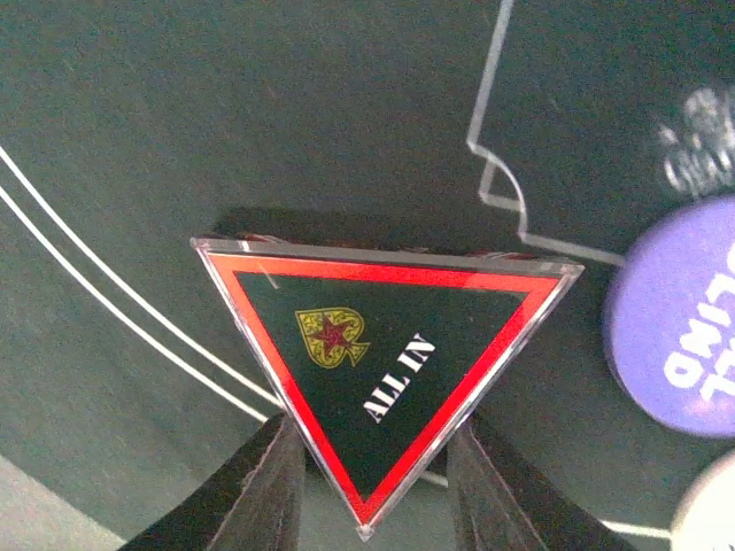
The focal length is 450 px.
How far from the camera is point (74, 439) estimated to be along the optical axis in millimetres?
99

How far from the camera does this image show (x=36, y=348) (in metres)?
0.094

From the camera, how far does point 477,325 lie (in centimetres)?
7.6

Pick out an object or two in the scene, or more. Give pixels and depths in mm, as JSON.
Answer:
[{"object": "white disc", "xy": [705, 511], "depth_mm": 96}, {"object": "blue disc", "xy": [678, 321], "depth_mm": 84}, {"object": "round mat", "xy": [173, 138], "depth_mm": 84}, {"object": "red triangle", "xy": [385, 356], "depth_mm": 79}]

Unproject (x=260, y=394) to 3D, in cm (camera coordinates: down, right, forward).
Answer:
(2.5, -2.2, 9.5)

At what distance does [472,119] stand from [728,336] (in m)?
0.064

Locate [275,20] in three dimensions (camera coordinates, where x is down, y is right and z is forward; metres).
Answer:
(-0.045, -0.016, 0.079)

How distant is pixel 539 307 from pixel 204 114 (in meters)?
0.069

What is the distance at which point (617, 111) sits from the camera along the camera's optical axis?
8.0 centimetres

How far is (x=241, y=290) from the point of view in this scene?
0.257ft

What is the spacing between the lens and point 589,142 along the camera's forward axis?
8.1 centimetres

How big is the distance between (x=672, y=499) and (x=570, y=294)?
53mm

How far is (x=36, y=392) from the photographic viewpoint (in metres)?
0.097

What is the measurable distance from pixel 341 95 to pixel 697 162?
0.066 metres

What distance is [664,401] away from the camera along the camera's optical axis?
3.46 inches

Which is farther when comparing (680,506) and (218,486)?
(680,506)

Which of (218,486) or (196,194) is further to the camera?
(196,194)
